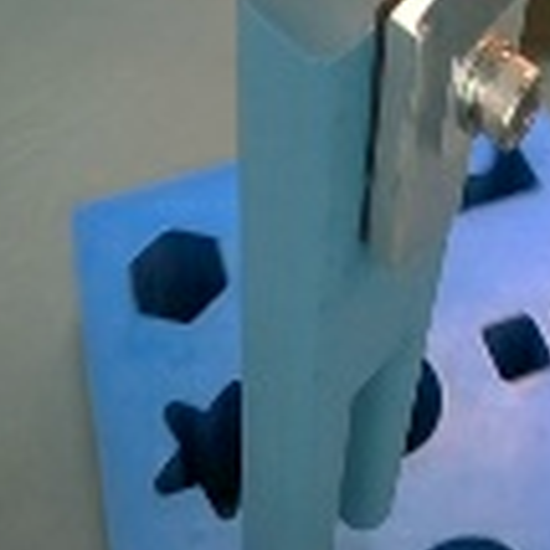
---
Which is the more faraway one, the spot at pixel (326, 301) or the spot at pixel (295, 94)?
the spot at pixel (326, 301)
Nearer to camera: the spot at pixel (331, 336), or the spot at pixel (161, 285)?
the spot at pixel (331, 336)
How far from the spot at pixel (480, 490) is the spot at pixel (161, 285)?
16.1 centimeters
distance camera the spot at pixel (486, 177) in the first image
37.9 centimeters
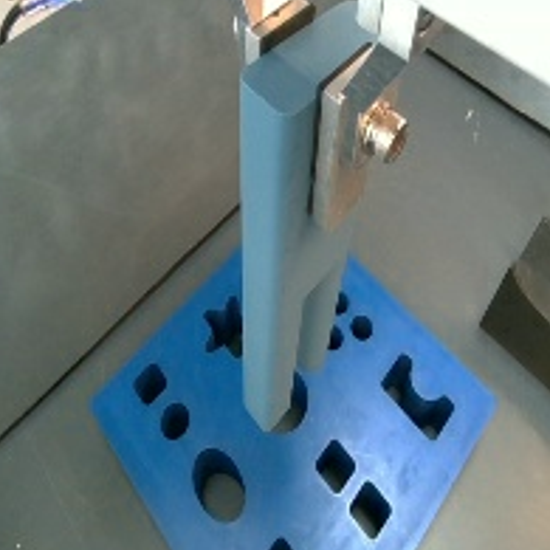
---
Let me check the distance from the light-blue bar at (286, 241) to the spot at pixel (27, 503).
34.6 centimeters
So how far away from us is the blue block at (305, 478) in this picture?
32.3 centimeters
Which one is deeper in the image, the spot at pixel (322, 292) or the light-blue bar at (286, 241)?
the spot at pixel (322, 292)
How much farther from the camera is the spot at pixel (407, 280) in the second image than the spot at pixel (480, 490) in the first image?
17.0 centimeters
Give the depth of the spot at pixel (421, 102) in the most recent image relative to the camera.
56.6 centimeters
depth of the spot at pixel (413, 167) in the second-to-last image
12.5 centimeters
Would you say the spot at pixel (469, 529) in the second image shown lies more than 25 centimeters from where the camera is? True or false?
true
